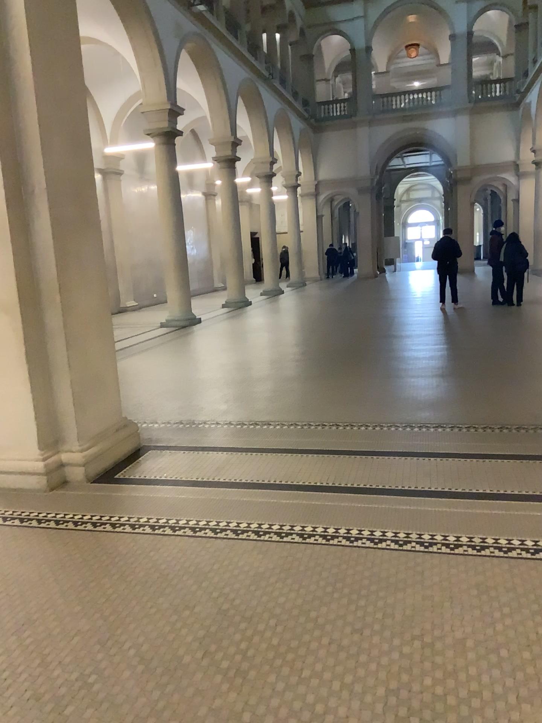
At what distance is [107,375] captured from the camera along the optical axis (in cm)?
477

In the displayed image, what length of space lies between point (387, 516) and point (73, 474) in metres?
2.23

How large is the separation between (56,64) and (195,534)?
10.5ft

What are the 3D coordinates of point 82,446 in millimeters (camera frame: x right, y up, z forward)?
(-1368, -674, 4359)

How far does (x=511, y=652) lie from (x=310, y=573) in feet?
3.10

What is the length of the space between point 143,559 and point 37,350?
5.84 feet

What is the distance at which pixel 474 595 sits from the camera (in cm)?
257

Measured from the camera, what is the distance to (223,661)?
2275 millimetres

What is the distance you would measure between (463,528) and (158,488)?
198 cm

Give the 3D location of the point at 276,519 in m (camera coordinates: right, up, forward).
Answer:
(0.04, -0.96, 3.45)

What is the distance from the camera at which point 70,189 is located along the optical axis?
13.7 ft

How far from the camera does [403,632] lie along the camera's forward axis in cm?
237

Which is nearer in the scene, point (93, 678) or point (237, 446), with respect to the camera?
point (93, 678)

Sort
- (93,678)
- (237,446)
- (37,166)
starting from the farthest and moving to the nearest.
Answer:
1. (237,446)
2. (37,166)
3. (93,678)

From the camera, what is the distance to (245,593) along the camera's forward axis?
271cm

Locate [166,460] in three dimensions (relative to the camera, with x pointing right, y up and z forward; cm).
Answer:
(-79, -81, 456)

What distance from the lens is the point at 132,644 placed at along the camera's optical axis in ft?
7.86

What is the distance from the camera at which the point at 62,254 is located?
4.14m

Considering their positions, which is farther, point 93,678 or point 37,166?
point 37,166

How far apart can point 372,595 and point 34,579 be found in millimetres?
1648

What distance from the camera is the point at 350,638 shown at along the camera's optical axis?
236 centimetres

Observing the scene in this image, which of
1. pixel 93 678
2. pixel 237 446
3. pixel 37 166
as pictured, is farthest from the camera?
pixel 237 446
